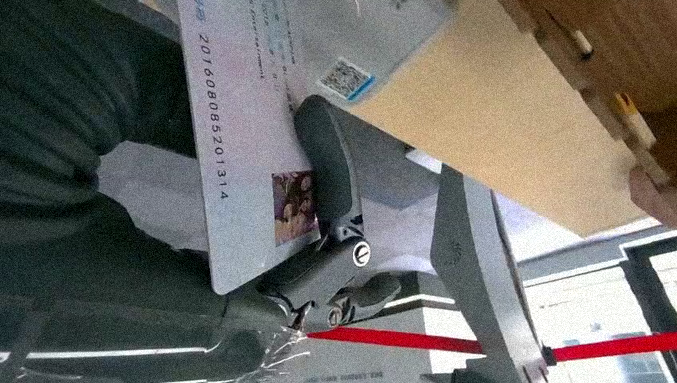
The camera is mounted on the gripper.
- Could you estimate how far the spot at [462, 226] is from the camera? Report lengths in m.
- 1.23 m
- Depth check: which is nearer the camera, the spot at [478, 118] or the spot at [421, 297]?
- the spot at [478, 118]
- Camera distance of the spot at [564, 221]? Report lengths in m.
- 0.45 m
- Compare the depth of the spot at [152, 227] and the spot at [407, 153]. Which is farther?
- the spot at [152, 227]
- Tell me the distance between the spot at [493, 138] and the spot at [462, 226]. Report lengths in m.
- 1.00 m
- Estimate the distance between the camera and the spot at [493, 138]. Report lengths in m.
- 0.29 m
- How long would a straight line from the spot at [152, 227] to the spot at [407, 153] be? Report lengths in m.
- 1.62 m
